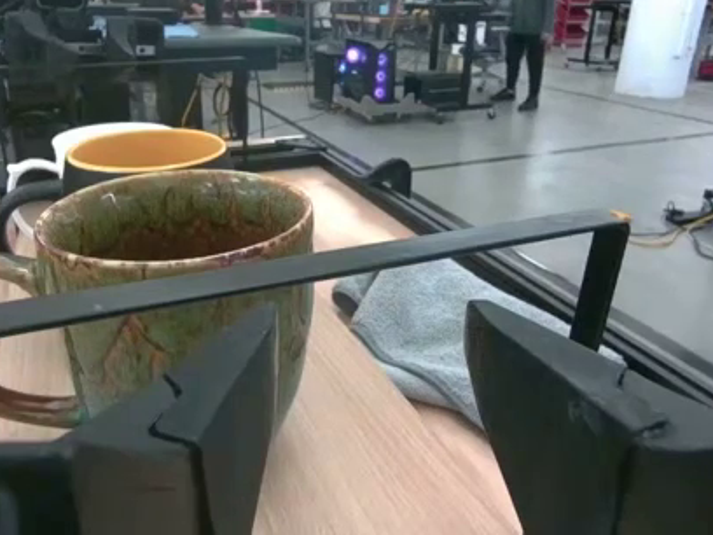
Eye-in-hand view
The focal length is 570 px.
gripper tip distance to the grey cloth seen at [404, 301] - 326 millimeters.
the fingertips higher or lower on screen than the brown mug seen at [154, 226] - Lower.
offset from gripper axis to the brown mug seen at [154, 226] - Left 83 millimeters and down 34 millimeters.
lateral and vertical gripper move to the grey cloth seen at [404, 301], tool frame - Right 54 millimeters and down 150 millimeters.
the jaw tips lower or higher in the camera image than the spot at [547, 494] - Higher.
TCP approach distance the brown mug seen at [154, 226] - 139 millimeters.
